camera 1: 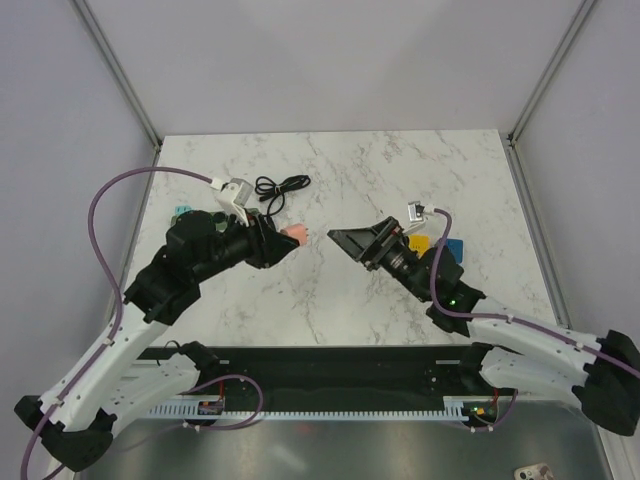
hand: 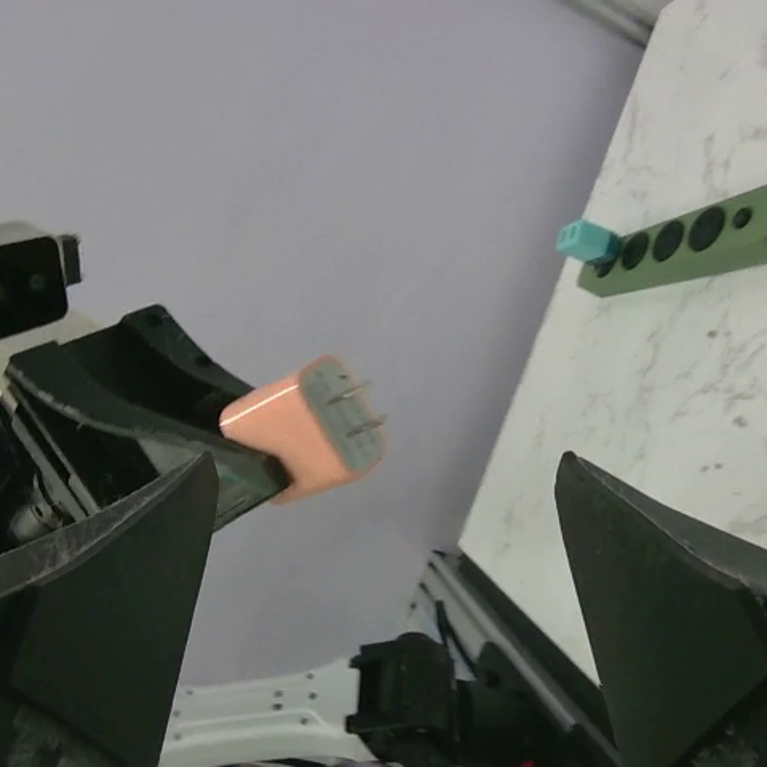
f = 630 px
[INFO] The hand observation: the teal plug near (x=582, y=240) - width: 3.6 cm
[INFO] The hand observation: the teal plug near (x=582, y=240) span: 5.7 cm
